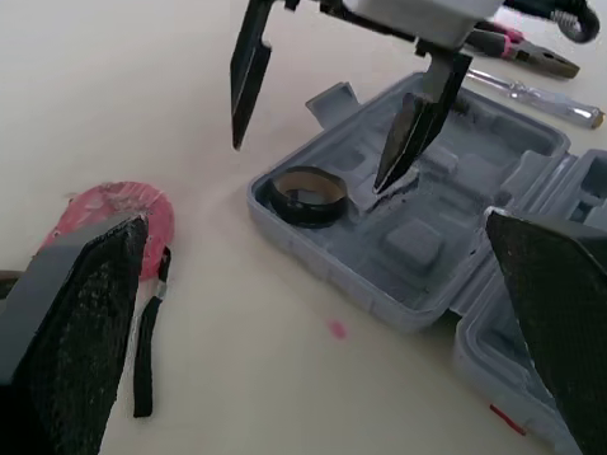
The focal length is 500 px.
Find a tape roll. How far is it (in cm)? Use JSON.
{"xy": [309, 196], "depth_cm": 27.0}
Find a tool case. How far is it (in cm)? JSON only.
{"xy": [410, 256], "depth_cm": 24.6}
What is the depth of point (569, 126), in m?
0.356
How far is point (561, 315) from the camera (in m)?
0.078
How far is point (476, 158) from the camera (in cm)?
31.0
